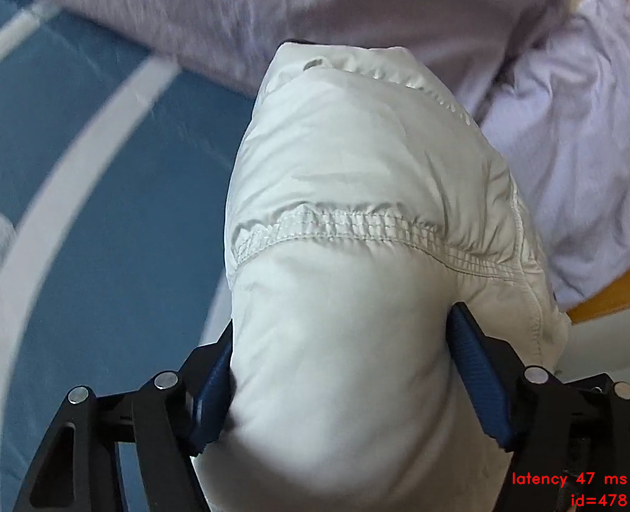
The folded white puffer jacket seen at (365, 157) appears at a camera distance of 9.5 centimeters.
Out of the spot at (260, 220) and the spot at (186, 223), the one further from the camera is the spot at (186, 223).
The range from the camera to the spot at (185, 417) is 7.2 centimeters.
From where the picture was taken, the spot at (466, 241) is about 10.8 centimeters away.
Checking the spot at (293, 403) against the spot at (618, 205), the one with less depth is the spot at (293, 403).
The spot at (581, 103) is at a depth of 25.0 centimeters.
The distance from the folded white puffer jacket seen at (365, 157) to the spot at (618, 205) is 47.5 centimeters.
